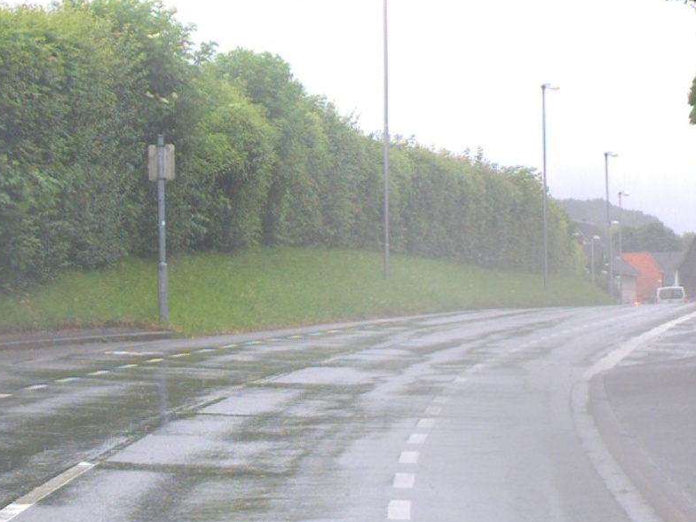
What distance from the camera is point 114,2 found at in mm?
55258

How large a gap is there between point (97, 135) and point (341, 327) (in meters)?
11.8

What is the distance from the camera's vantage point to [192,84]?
5577 centimetres

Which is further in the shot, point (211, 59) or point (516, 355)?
point (211, 59)

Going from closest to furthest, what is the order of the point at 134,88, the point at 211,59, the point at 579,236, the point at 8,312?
the point at 579,236 → the point at 8,312 → the point at 134,88 → the point at 211,59

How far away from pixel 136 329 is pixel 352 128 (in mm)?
28500

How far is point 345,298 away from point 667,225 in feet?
175

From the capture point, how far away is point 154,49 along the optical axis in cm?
5366

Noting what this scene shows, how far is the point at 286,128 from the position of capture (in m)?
62.9

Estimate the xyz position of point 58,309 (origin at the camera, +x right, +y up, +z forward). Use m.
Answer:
(-4.49, -0.74, 47.05)

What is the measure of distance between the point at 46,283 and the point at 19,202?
243 centimetres

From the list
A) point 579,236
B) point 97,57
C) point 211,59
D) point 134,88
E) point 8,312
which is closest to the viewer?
point 579,236

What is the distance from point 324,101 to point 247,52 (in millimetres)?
2043

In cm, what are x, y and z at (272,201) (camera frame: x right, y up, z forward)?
(-158, 122, 6355)

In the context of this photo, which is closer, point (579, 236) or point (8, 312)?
point (579, 236)

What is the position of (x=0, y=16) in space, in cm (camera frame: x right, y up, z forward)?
(-515, 359, 4489)

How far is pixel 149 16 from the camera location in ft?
180

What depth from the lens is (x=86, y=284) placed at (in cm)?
4978

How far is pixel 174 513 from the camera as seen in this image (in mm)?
51244

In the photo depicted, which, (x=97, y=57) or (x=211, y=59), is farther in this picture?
(x=211, y=59)

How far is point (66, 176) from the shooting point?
45.4 m

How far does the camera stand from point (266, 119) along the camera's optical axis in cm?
6281

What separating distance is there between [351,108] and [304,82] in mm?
9297
